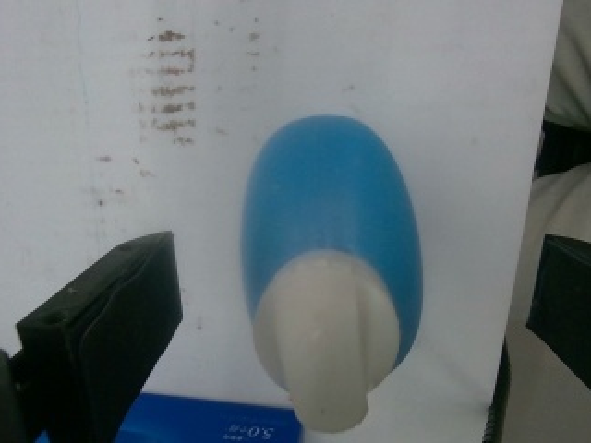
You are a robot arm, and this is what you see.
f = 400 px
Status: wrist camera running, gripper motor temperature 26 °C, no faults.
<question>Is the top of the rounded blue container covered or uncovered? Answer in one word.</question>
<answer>Covered</answer>
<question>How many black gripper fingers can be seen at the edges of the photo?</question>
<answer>Two black gripper fingers can be seen.</answer>
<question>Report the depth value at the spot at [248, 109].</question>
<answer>264 mm.</answer>
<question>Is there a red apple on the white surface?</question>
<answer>No, there is no red apple on the white surface.</answer>
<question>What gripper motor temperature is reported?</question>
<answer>26 °C</answer>
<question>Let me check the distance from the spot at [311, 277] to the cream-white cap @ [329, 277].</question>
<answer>4 mm.</answer>
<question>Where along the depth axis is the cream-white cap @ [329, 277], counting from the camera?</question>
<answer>88 mm.</answer>
